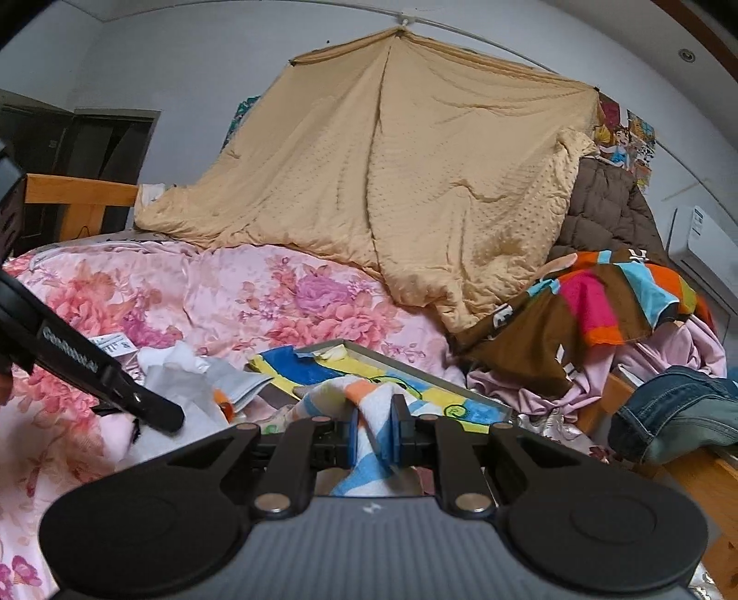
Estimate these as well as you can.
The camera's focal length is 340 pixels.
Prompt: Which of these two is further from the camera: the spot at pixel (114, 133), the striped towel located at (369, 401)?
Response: The farther one is the spot at pixel (114, 133).

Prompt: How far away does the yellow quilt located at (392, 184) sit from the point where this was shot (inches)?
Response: Maybe 40.3 in.

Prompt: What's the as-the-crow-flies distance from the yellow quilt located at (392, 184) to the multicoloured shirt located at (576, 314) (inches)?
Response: Somewhere around 27.9 in.

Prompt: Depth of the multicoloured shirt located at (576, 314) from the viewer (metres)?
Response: I'd estimate 0.547 m.

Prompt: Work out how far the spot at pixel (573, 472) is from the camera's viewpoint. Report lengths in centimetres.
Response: Close to 5.9 cm.

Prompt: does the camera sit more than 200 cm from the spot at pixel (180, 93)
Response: nope

